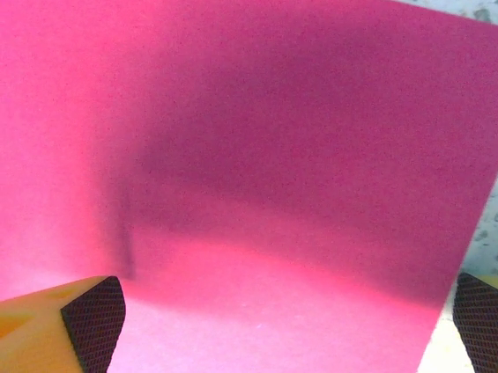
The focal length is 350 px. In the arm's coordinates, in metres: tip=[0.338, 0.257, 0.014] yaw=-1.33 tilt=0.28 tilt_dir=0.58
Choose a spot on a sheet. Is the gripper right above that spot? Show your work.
Sheet: at (308, 127)
Going straight down, the gripper lands at: (290, 283)
Error right in the picture ≈ 0.005 m
Error up in the picture ≈ 0.045 m
Picture right, in the arm's axes = (cos(yaw), sin(yaw)) = (cos(-1.33), sin(-1.33)) = (0.238, -0.971)
Picture up, in the arm's axes = (-sin(yaw), cos(yaw)) = (0.971, 0.238)
Move = error right * picture right + error up * picture up = 0.005 * (0.238, -0.971) + 0.045 * (0.971, 0.238) = (0.045, 0.006) m
New position = tip + move = (0.338, 0.257) + (0.045, 0.006) = (0.383, 0.263) m
Length of the move = sqrt(0.045^2 + 0.006^2) = 0.045 m
Lined up (within 0.02 m)? 0.045 >= 0.02, so no
